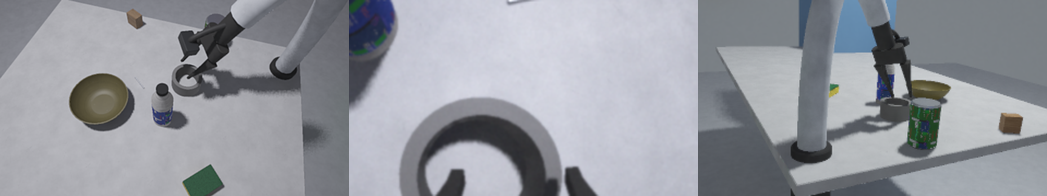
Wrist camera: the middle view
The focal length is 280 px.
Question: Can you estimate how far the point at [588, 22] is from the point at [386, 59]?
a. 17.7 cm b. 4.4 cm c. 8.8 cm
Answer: a

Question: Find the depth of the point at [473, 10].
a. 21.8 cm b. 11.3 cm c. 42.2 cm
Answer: a

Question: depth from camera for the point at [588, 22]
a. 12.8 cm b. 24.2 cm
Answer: b

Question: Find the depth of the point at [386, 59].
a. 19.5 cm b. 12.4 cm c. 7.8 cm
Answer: a

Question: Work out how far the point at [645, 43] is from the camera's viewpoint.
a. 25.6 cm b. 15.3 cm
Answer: a

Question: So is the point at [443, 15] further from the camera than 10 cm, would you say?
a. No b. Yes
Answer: b

